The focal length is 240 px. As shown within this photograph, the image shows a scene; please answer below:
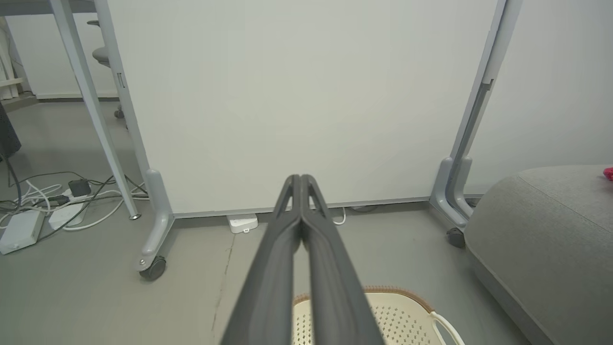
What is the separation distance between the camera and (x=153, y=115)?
2.001 ft

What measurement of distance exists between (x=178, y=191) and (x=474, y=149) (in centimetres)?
100.2

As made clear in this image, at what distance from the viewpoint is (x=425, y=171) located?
0.814 m

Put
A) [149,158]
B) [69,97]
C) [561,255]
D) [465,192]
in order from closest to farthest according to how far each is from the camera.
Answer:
[561,255], [149,158], [465,192], [69,97]

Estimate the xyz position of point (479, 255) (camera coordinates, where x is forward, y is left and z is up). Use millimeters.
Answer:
(564, -429, -225)

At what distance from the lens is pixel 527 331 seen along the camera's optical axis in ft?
1.484

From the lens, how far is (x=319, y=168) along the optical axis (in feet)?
2.460

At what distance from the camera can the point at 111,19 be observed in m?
0.501

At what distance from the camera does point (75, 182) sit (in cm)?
91.2

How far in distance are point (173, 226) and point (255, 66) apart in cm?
62.2

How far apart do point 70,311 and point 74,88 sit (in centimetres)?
289.3

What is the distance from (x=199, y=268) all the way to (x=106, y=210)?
0.540 metres

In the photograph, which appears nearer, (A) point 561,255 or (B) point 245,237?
(A) point 561,255

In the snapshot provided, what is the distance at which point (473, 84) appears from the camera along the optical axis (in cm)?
68.8

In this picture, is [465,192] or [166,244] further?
[465,192]

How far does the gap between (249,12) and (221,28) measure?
0.242 feet

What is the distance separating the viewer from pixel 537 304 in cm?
41.9

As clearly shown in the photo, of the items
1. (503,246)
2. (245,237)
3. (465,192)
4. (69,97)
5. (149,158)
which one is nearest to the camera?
(503,246)

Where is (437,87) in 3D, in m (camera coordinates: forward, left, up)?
(0.678, -0.387, 0.229)

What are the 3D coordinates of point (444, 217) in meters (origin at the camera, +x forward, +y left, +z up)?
(0.883, -0.531, -0.202)

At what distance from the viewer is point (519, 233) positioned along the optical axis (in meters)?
0.463

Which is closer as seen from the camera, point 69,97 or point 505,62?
point 505,62

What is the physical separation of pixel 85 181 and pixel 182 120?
2.258ft
